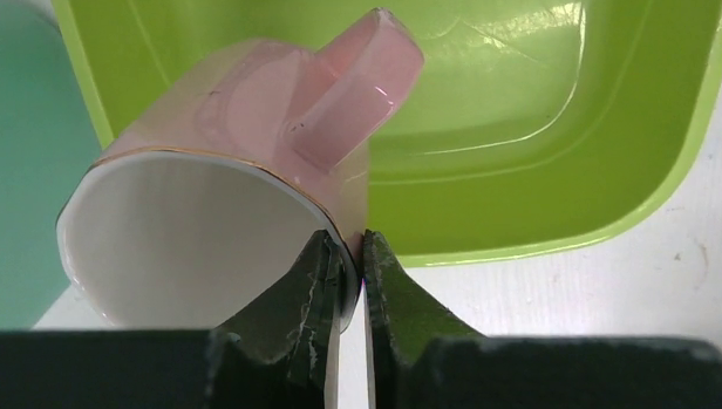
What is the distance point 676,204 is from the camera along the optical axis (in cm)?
31.6

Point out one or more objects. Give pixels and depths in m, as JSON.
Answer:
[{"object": "pink cup", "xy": [232, 154], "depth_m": 0.119}, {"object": "lime-green tub", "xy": [583, 154], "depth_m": 0.278}]

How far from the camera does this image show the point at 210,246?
0.172 meters

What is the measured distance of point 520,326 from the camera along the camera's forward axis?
0.366 m

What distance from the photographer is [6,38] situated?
253 mm

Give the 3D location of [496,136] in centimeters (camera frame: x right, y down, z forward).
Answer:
(8.1, -4.1, 30.4)

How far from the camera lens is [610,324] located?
359 millimetres

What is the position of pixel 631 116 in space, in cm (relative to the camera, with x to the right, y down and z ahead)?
(13.6, -4.4, 25.4)

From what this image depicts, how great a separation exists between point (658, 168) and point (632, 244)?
116mm

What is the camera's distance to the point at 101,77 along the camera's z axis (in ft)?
0.742

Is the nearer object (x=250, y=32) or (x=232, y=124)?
(x=232, y=124)

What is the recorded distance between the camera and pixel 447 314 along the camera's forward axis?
8.6cm

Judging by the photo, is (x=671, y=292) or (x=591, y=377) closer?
(x=591, y=377)

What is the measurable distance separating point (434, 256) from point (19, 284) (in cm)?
21.6

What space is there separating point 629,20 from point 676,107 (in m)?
0.058

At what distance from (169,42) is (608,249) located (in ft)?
0.975

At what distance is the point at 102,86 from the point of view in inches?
8.95

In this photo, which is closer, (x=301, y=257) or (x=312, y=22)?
(x=301, y=257)
